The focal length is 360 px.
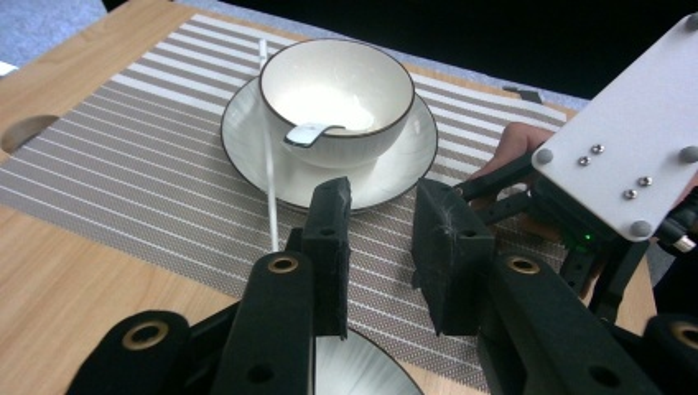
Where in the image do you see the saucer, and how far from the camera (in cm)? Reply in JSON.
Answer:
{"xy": [247, 155], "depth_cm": 28.6}

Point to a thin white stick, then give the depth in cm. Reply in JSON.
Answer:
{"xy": [269, 165], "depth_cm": 25.6}

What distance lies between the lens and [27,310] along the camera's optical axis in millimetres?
221

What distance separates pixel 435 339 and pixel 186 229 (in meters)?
0.191

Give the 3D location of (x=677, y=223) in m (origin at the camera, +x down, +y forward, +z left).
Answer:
(0.012, 0.170, -0.158)

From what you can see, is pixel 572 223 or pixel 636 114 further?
pixel 572 223

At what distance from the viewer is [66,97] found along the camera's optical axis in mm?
335

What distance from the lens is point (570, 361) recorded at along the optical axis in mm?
49

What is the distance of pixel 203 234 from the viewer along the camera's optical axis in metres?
0.262

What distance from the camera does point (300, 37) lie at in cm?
43.0

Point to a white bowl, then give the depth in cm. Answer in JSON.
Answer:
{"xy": [338, 99], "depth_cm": 30.5}

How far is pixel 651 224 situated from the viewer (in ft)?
0.467

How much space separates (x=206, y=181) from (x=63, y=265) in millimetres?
110

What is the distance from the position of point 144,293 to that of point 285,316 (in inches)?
8.61

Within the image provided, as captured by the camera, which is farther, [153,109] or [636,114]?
[153,109]

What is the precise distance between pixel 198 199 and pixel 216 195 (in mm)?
14

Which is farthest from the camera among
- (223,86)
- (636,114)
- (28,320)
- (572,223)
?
(223,86)

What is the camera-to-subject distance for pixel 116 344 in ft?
0.178

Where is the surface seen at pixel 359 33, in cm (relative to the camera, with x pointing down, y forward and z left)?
(-57.4, 124.4, -4.1)

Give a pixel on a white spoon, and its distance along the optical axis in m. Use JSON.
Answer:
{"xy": [308, 132], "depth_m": 0.210}

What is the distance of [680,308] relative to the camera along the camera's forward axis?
383 millimetres
